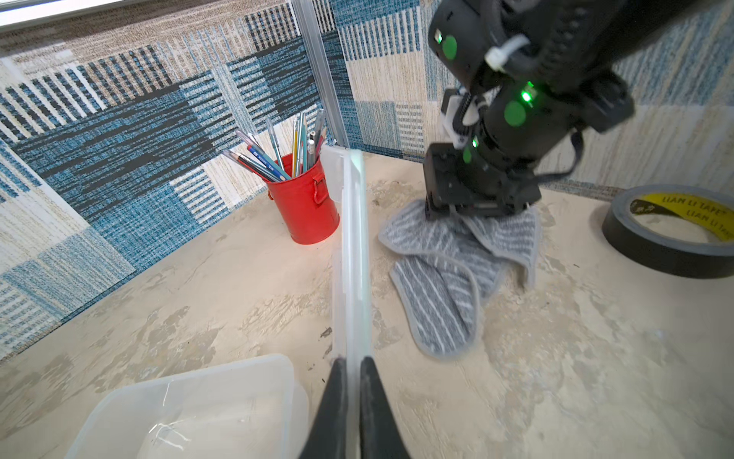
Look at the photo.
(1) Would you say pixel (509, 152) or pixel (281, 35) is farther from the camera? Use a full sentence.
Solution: Depth comparison of pixel (509, 152) and pixel (281, 35): the farther is pixel (281, 35).
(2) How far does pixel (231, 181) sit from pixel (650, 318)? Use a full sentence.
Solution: Pixel (650, 318) and pixel (231, 181) are 68.3 cm apart.
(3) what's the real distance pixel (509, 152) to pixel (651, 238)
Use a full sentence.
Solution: Going straight from pixel (509, 152) to pixel (651, 238) covers 19.1 cm.
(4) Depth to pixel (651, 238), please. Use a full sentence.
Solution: Pixel (651, 238) is at a depth of 25.3 cm.
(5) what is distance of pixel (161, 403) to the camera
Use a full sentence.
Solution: From where the picture was taken, pixel (161, 403) is about 26.4 cm away.
